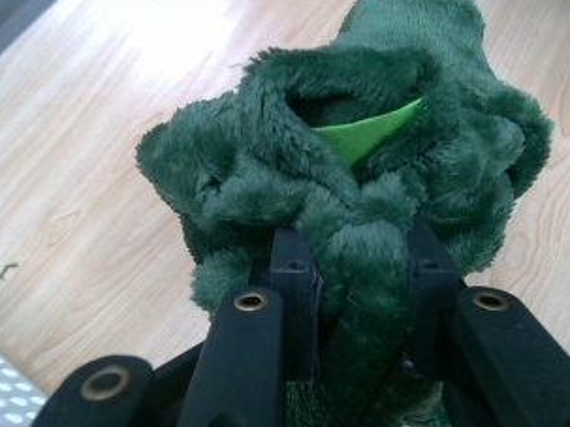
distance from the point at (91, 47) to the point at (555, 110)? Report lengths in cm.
Best guess: 38.4 cm.
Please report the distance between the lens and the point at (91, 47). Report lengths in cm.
37.3 cm or so.
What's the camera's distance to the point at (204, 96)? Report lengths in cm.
The depth is 33.0 cm.
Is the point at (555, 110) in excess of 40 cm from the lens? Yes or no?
no
